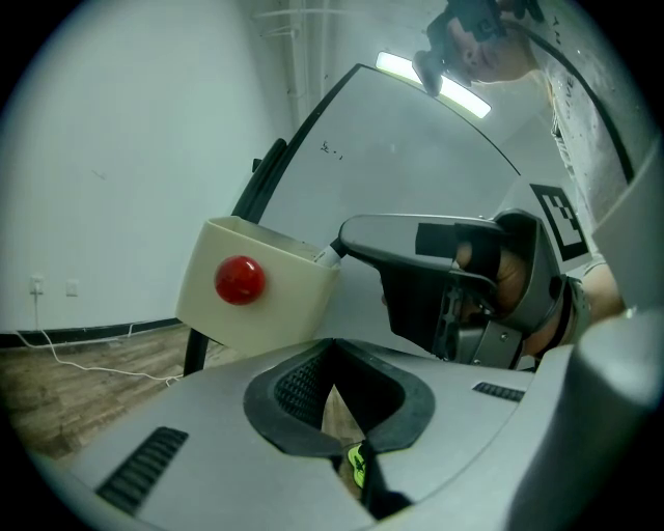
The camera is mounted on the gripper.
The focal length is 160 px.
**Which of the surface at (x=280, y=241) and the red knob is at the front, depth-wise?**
the red knob

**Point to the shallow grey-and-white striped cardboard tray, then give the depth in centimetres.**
I can't tell, because I don't see any shallow grey-and-white striped cardboard tray.

